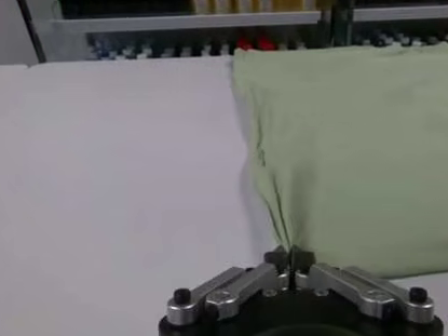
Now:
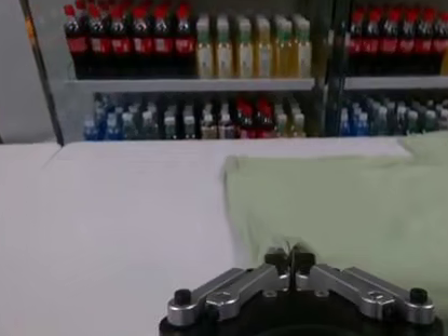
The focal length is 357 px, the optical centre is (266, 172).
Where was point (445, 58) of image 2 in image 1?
out of view
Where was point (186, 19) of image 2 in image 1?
out of view
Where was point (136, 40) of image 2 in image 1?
out of view
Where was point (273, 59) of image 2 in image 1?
out of view
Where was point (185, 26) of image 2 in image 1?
out of view
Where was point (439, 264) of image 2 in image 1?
out of view
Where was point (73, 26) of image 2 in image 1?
out of view
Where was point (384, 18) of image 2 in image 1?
out of view
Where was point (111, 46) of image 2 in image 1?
out of view
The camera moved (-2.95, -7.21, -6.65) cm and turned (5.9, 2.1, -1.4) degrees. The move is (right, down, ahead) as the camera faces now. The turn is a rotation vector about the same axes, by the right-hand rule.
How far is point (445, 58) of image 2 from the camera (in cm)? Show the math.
Match in image 1: out of view, so can't triangulate
Depth ≈ 141.3 cm
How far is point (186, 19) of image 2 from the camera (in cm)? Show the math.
Match in image 1: out of view, so can't triangulate
Depth ≈ 121.9 cm
